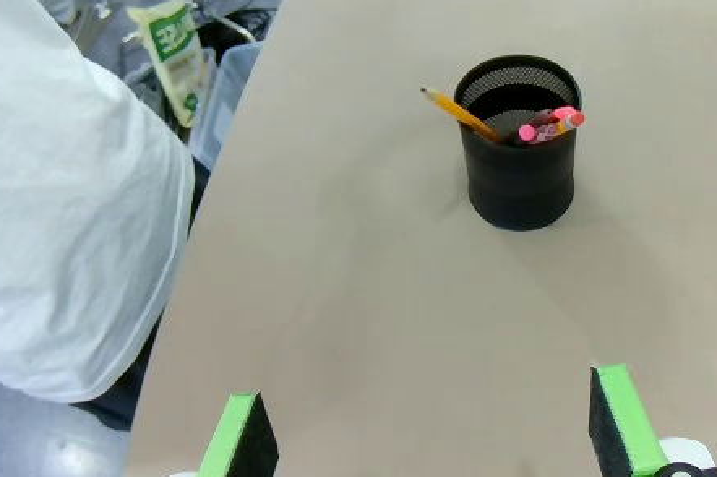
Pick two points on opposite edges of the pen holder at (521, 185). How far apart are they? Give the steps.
Actual size ≈ 12.5 cm
Edges: (517, 55), (517, 229)
Size in the image = 229 - 55 = 174 px
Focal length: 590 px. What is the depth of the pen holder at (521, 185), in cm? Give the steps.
Depth = focal length × actual size / size in the image = 590 × 12.5 / 174 = 42.4 cm
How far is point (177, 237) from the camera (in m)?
0.605
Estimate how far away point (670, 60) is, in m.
0.495
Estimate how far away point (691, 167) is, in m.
0.435
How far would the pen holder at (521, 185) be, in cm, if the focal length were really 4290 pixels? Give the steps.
Depth = focal length × actual size / size in the image = 4290 × 12.5 / 174 = 308.2 cm
